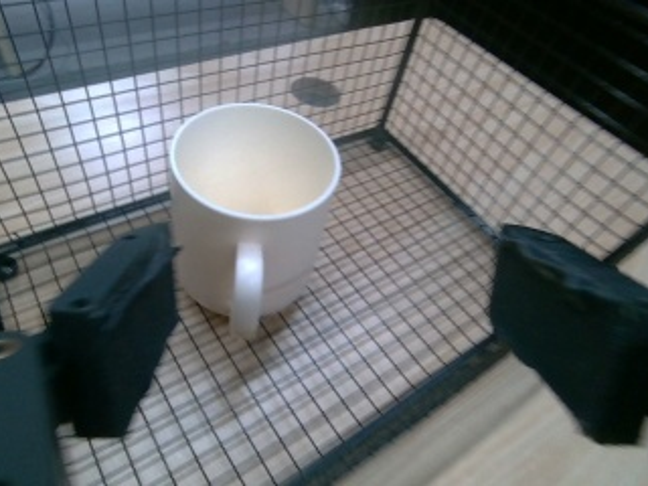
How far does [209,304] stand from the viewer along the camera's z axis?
244mm

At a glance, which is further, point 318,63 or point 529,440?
point 318,63

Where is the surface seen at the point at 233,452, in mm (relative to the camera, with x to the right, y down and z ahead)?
(-46, 106, 218)

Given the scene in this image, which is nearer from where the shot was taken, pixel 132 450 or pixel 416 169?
pixel 132 450

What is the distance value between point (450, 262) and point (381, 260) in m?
0.051

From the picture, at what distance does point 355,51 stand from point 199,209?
1.187 feet

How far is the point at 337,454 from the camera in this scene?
223 millimetres

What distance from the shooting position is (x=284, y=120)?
240 mm

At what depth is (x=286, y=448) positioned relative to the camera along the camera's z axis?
22.5 centimetres

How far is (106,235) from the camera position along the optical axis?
0.281 m

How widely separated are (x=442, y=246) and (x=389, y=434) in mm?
148

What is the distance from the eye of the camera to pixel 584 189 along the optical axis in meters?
0.408

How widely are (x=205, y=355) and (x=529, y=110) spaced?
1.367 feet

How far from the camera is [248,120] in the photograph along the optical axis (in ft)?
0.790

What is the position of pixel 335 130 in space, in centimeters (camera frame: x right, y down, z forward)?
(0.9, -10.1, 39.6)

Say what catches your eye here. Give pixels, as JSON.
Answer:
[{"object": "mug", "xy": [254, 207]}]

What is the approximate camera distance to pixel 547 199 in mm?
391

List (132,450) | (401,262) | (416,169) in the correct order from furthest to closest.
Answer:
(416,169)
(401,262)
(132,450)
